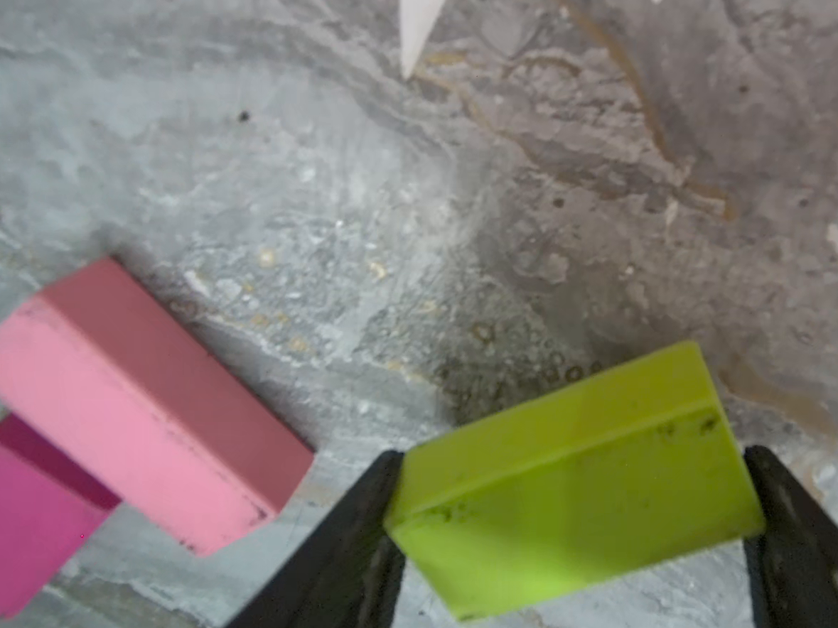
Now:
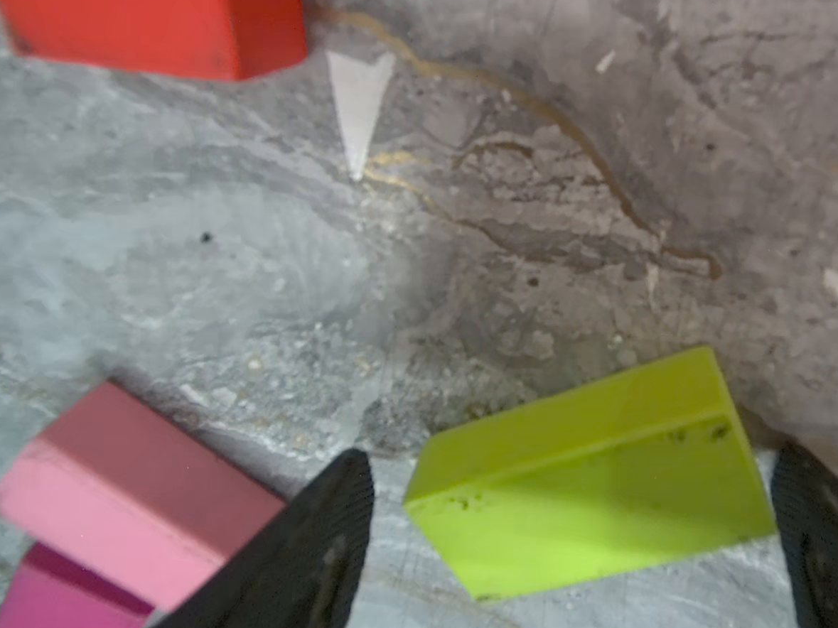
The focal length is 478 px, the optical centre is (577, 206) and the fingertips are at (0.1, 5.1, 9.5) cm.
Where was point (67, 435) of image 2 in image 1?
[68, 302]
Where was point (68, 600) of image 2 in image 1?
[28, 484]
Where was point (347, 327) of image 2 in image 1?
[368, 228]
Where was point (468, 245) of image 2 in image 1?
[502, 157]
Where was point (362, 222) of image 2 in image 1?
[403, 120]
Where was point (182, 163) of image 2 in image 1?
[235, 36]
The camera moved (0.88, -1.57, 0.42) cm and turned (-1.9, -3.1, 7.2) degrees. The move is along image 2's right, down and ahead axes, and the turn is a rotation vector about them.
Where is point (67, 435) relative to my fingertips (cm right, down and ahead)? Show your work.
Same point in image 1: (68, 302)
Lens distortion: small, but non-square pixels can throw off triangulation
Depth by eye ~ 8.9 cm
Right of the camera ~ -9.5 cm
Down from the camera ~ 4.0 cm
From the fingertips = (right, down, depth) - fingertips = (-9.5, 4.0, 8.9) - (0.1, 5.1, 9.5) = (-9.6, -1.1, -0.6) cm
Would closing now pinch that exact spot? no
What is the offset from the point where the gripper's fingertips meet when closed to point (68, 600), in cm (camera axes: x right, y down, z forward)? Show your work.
Same point in image 1: (28, 484)
Lens distortion: small, but non-square pixels can throw off triangulation
Depth by eye ~ 10.6 cm
Right of the camera ~ -11.3 cm
Down from the camera ~ 8.2 cm
From the fingertips = (right, down, depth) - fingertips = (-11.3, 8.2, 10.6) - (0.1, 5.1, 9.5) = (-11.4, 3.1, 1.1) cm
Would closing now pinch that exact spot? no
